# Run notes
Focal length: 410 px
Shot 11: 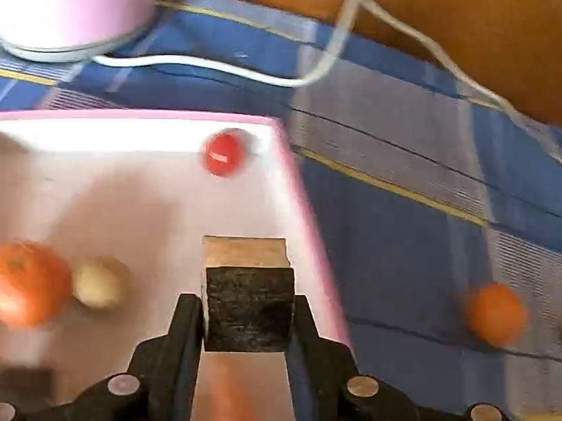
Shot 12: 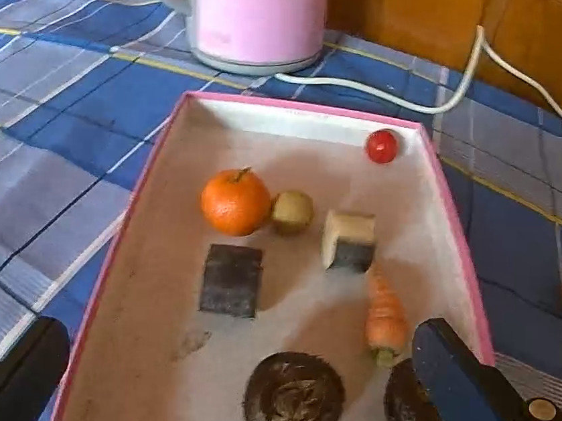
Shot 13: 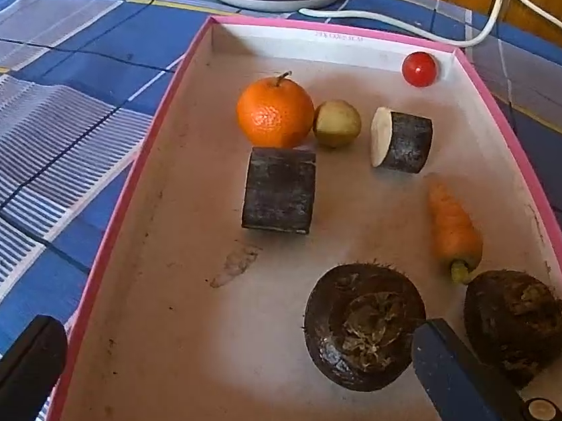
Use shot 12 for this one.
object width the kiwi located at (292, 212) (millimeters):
24
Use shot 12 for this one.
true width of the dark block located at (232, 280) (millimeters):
26
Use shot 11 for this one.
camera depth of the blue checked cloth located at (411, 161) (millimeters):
306
